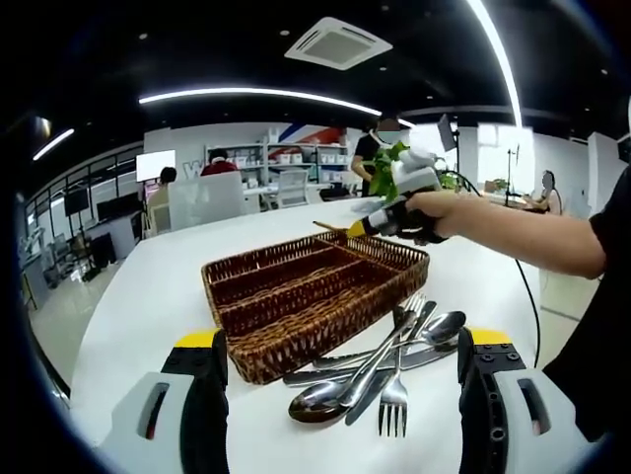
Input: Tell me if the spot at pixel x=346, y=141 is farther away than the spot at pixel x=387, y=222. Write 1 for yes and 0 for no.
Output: 1
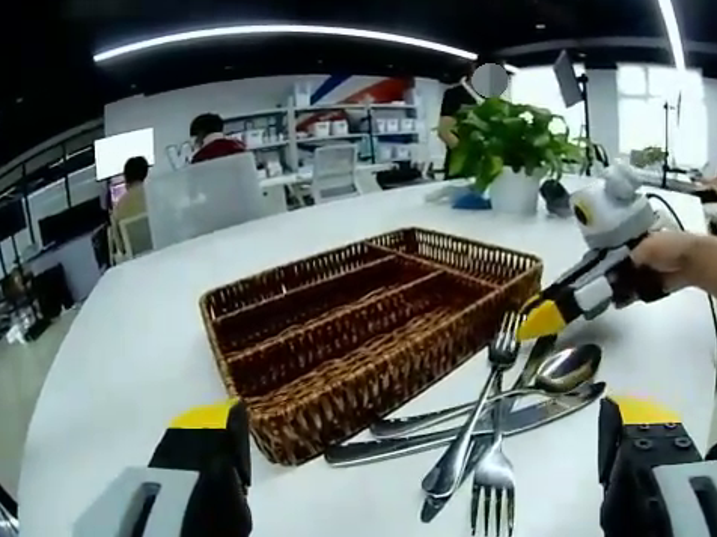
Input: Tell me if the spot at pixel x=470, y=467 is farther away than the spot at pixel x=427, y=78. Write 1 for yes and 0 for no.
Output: 0
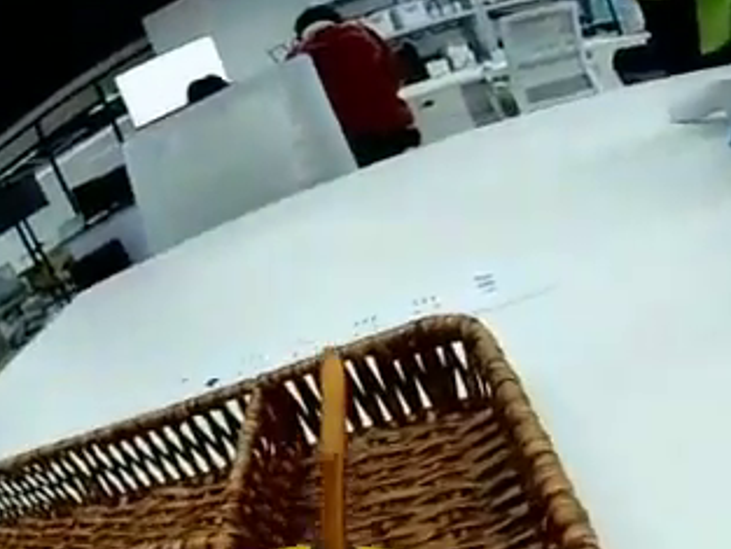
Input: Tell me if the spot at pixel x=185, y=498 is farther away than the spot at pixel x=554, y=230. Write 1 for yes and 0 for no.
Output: 0
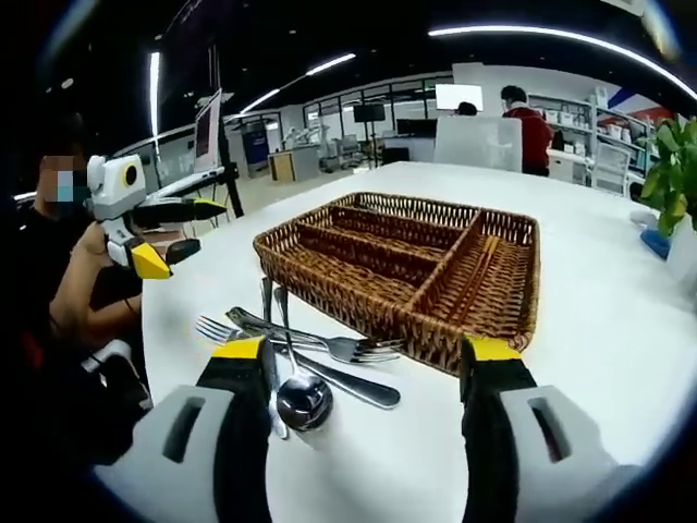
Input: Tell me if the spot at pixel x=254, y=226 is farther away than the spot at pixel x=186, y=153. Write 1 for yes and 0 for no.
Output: 0
